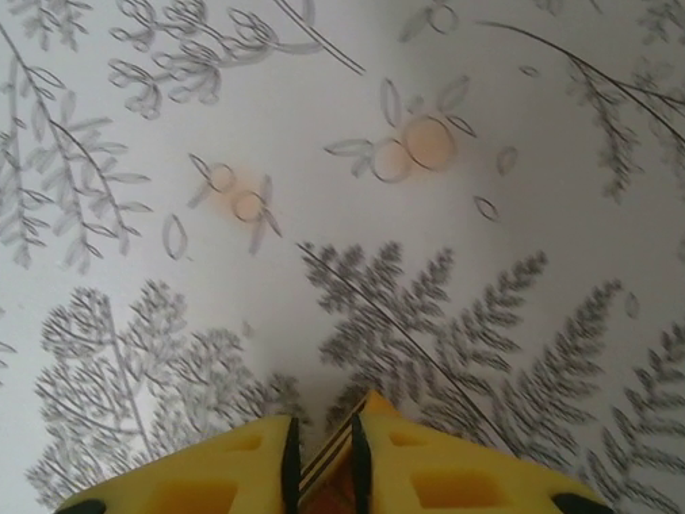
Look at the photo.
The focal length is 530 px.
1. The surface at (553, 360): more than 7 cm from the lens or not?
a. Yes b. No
a
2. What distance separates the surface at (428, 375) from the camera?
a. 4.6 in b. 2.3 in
a
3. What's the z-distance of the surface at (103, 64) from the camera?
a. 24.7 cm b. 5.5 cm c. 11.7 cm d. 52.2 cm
c
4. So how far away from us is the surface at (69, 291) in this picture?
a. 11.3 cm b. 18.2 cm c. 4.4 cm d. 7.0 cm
a
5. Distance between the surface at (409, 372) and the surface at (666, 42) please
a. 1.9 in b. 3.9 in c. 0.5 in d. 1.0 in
b
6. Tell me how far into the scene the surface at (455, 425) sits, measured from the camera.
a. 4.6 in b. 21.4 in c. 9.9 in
a
